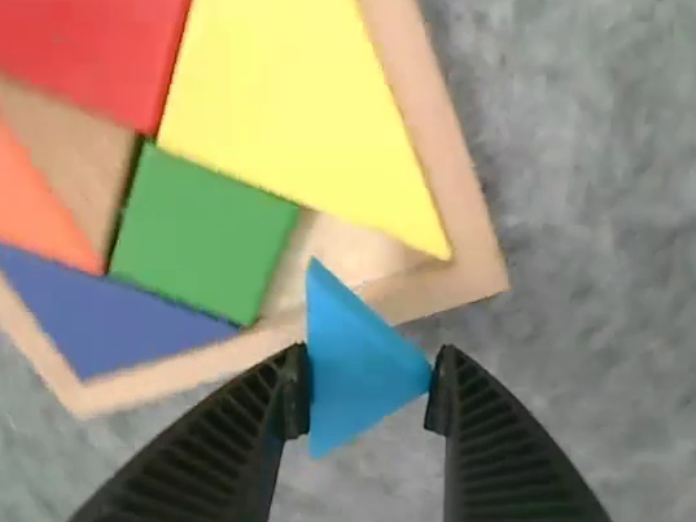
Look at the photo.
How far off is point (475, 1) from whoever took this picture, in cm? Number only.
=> 11.9
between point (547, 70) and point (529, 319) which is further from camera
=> point (529, 319)
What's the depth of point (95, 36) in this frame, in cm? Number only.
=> 11.6
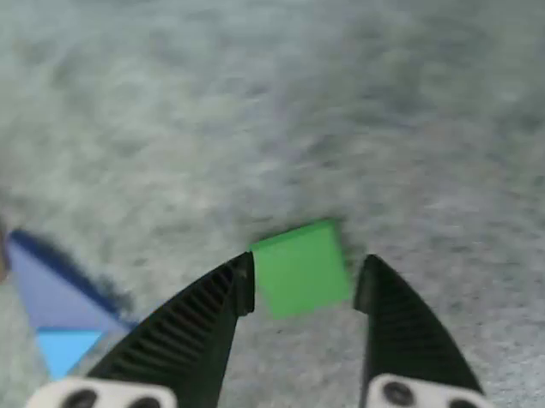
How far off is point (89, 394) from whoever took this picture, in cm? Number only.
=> 7.1
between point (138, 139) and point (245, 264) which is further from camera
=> point (138, 139)
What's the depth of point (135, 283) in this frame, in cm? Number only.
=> 17.1
